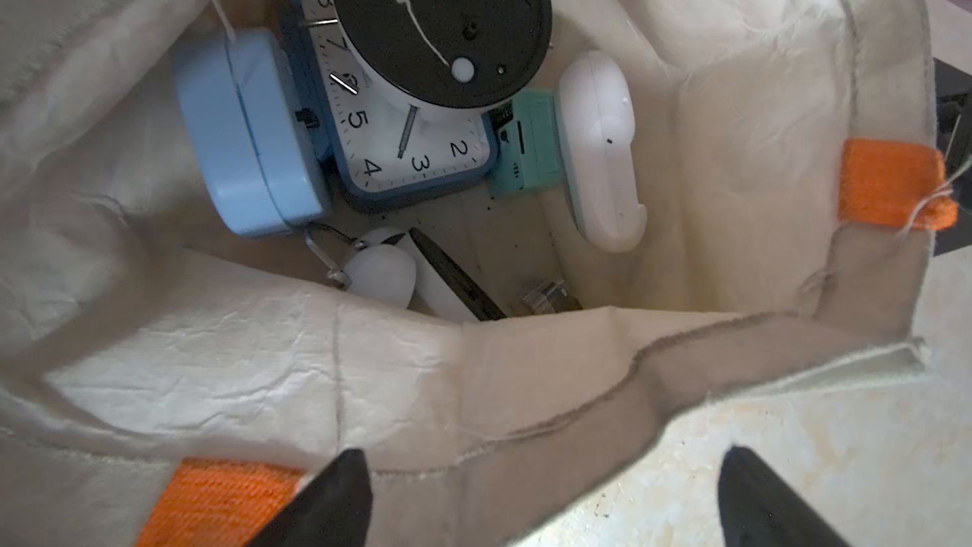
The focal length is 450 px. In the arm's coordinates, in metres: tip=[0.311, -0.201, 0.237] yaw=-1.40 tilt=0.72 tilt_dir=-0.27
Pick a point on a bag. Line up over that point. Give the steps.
Bag: pixel (118, 338)
Going straight down, the gripper lands at: (490, 420)
Offset right in the image ~ -0.121 m
Offset up in the image ~ 0.024 m
Image right, in the arm's axes = (cos(yaw), sin(yaw)) = (cos(-1.40), sin(-1.40)) = (0.170, -0.985)
Image up, in the arm's axes = (-sin(yaw), cos(yaw)) = (0.985, 0.170)
Move = offset right * image right + offset up * image up = -0.121 * (0.170, -0.985) + 0.024 * (0.985, 0.170) = (0.003, 0.123) m
Target = tip + move = (0.311, -0.201) + (0.003, 0.123) = (0.314, -0.078) m
Length of the move = sqrt(0.003**2 + 0.123**2) = 0.123 m
Already lined up (within 0.02 m)? 0.123 >= 0.02, so no
